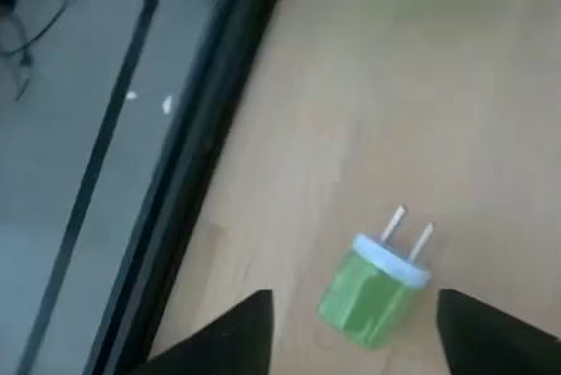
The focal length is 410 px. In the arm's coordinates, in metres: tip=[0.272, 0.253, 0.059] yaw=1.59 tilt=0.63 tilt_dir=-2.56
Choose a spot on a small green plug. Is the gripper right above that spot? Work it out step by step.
Small green plug: pixel (370, 293)
Going straight down, the gripper lands at: (379, 302)
Error right in the picture ~ -0.003 m
Error up in the picture ~ 0.003 m
Picture right, in the arm's axes = (cos(yaw), sin(yaw)) = (cos(1.59), sin(1.59)) = (-0.019, 1.000)
Picture up, in the arm's axes = (-sin(yaw), cos(yaw)) = (-1.000, -0.019)
Move = error right * picture right + error up * picture up = -0.003 * (-0.019, 1.000) + 0.003 * (-1.000, -0.019) = (-0.003, -0.003) m
New position = tip + move = (0.272, 0.253) + (-0.003, -0.003) = (0.269, 0.250) m
Length of the move = sqrt((-0.003)**2 + (-0.003)**2) = 0.004 m
Lined up (within 0.02 m)? 0.004 < 0.02, so yes
